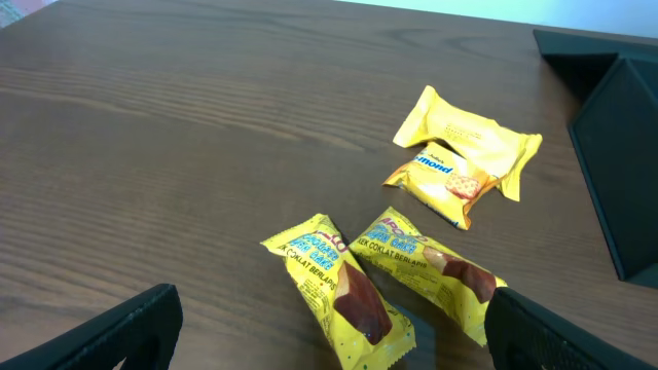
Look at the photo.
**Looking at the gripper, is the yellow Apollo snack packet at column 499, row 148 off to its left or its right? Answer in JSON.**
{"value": "right"}

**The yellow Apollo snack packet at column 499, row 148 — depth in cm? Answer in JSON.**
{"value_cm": 27.9}

